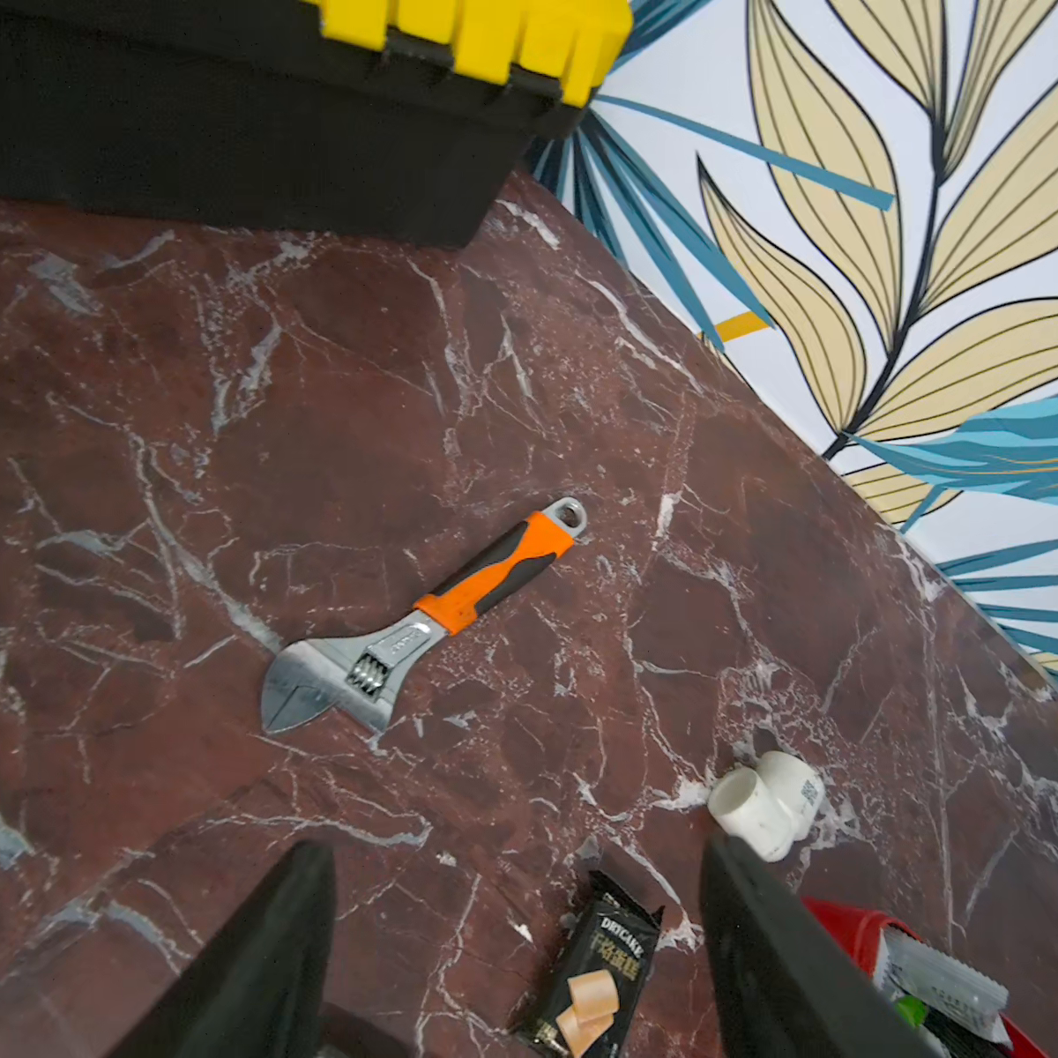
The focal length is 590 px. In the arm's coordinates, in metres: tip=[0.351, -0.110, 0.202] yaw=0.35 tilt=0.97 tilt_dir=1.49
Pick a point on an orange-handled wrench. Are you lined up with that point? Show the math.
Orange-handled wrench: at (423, 628)
Where the gripper would land if it went straight down: (279, 810)
Error right in the image ~ 0.054 m
Error up in the image ~ 0.075 m
Image right, in the arm's axes = (cos(yaw), sin(yaw)) = (cos(0.35), sin(0.35)) = (0.939, 0.343)
Image up, in the arm's axes = (-sin(yaw), cos(yaw)) = (-0.343, 0.939)
Move = error right * image right + error up * image up = 0.054 * (0.939, 0.343) + 0.075 * (-0.343, 0.939) = (0.025, 0.089) m
Goal = tip + move = (0.351, -0.110) + (0.025, 0.089) = (0.376, -0.021) m
Length of the move = sqrt(0.025**2 + 0.089**2) = 0.092 m
Lined up (within 0.02 m)? 0.092 >= 0.02, so no
